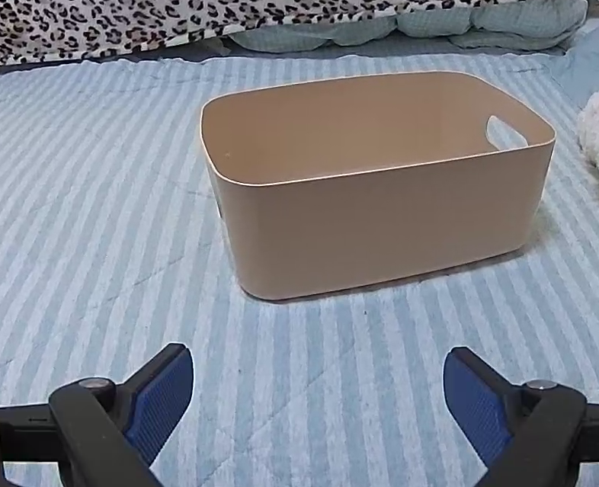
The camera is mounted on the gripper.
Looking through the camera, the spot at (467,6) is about 35 inches away.
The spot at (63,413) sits 3 inches from the camera.
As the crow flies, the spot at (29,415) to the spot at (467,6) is 39 inches.
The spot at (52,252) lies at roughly 20 inches from the camera.
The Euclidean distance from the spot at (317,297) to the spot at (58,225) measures 11 inches.
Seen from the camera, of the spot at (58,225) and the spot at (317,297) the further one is the spot at (58,225).
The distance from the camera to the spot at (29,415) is 4 inches.
